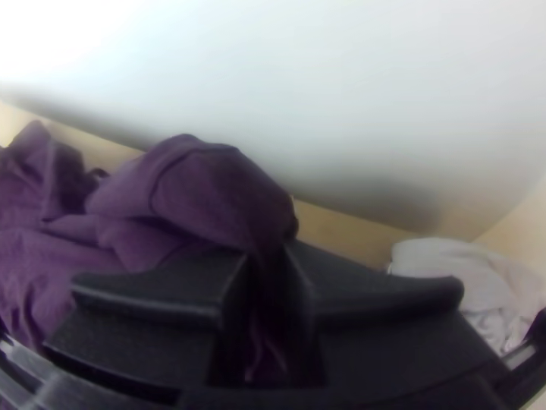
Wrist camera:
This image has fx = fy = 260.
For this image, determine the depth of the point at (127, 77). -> approximately 37.3 centimetres
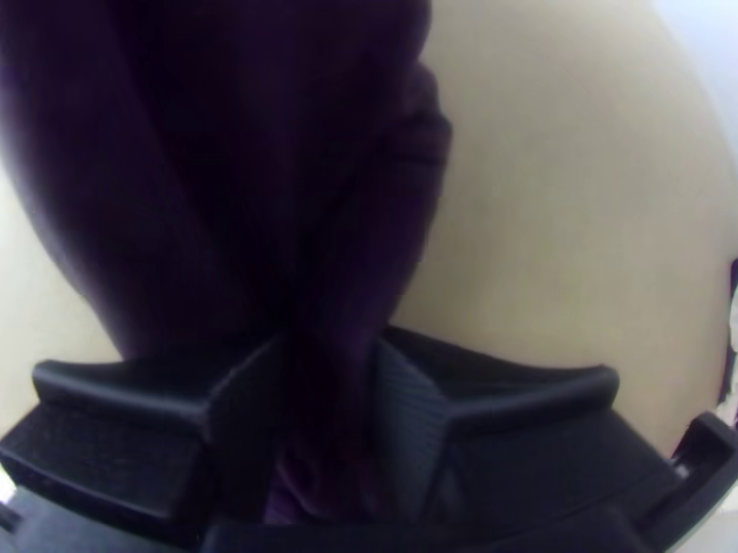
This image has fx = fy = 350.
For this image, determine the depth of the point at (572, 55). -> approximately 14.0 centimetres
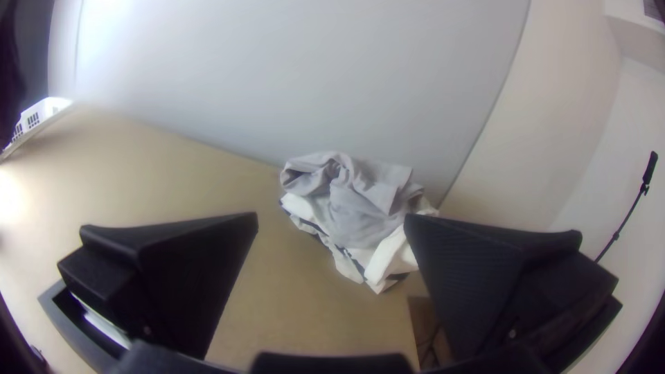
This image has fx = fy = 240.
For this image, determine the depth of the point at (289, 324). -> approximately 29.7 centimetres
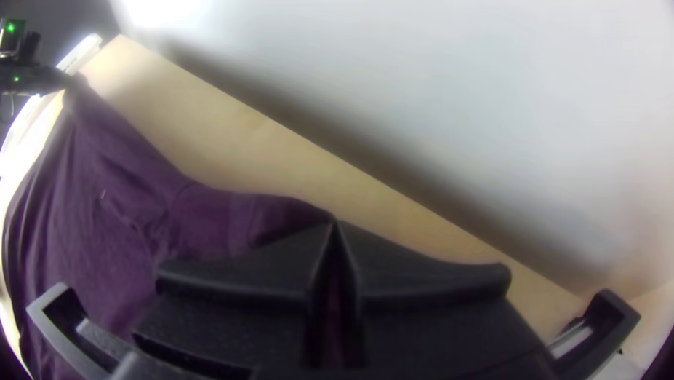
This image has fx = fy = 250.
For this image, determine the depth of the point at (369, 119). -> approximately 33.3 centimetres
